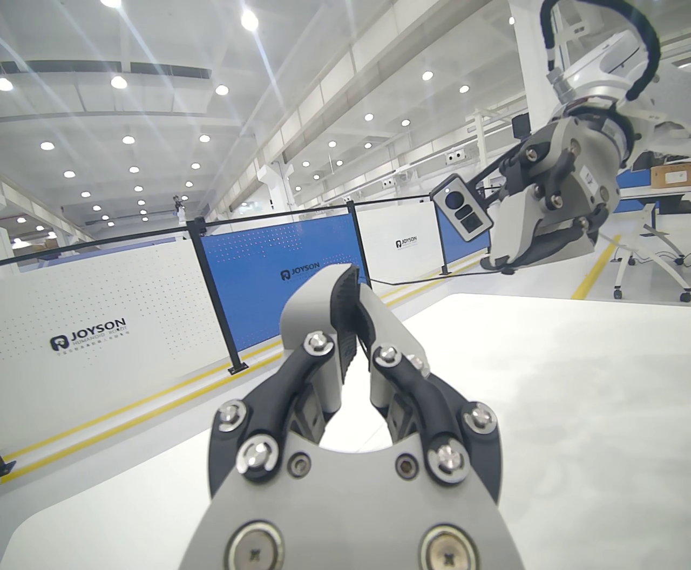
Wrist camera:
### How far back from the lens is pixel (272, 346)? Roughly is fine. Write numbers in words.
Two hundred twenty-four centimetres

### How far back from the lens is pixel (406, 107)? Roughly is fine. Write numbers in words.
Four hundred ninety-nine centimetres

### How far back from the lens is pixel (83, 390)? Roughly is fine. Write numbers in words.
One hundred forty-eight centimetres

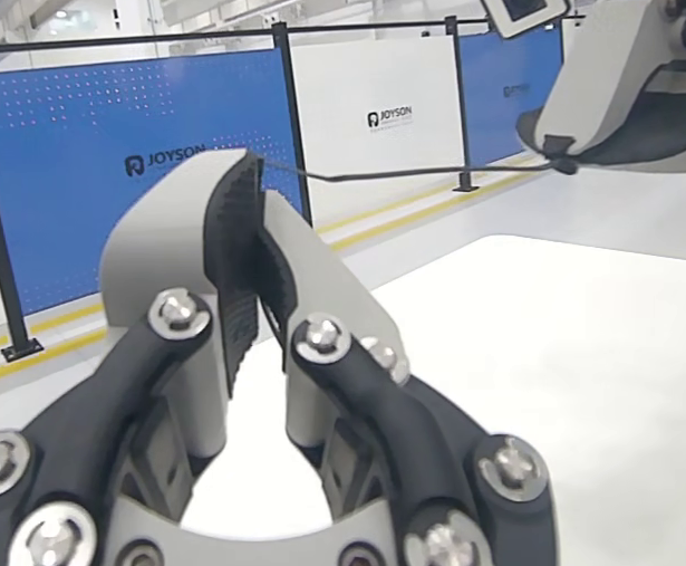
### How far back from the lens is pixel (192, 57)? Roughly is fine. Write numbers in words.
Two hundred thirteen centimetres

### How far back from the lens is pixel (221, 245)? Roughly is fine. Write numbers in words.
Eleven centimetres

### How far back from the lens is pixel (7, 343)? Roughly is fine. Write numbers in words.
One hundred ninety centimetres

